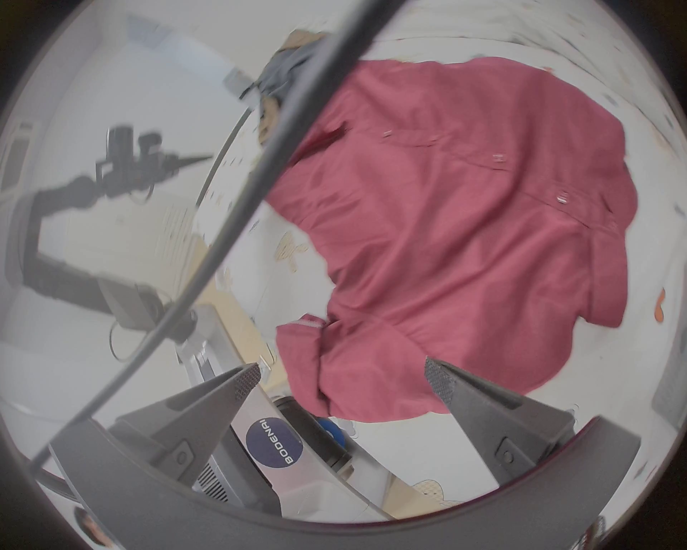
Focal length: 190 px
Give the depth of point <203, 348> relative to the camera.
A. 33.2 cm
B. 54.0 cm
A
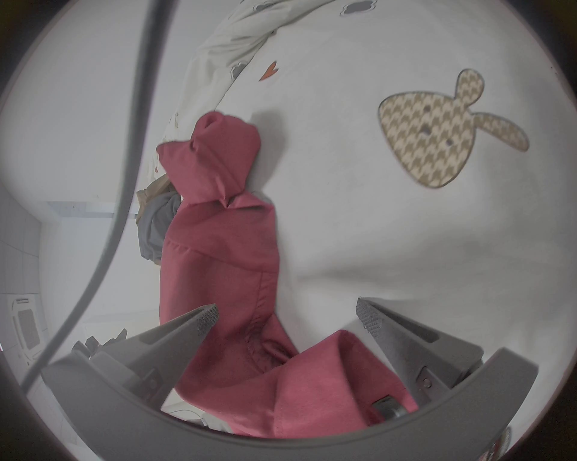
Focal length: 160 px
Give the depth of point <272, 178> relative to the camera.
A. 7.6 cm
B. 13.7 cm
B
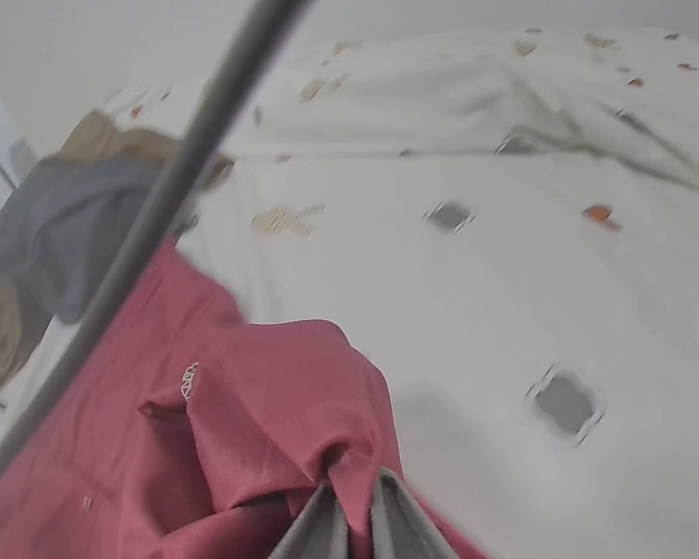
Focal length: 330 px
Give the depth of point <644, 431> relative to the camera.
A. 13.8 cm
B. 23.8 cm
A
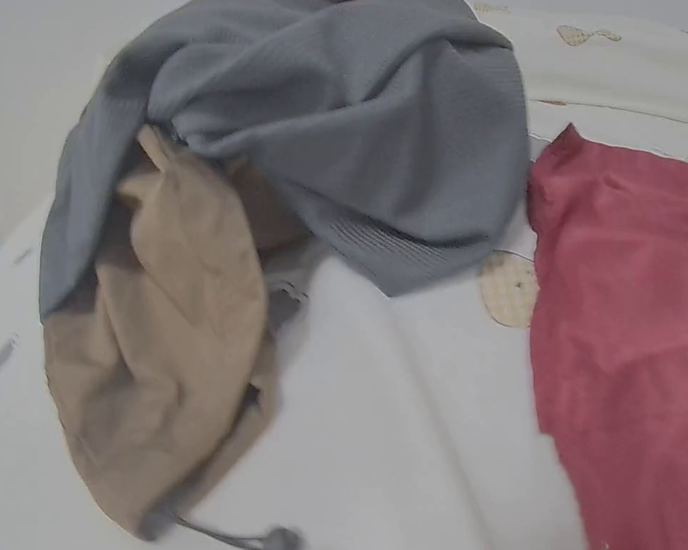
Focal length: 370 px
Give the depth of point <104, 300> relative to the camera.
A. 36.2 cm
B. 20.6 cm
B
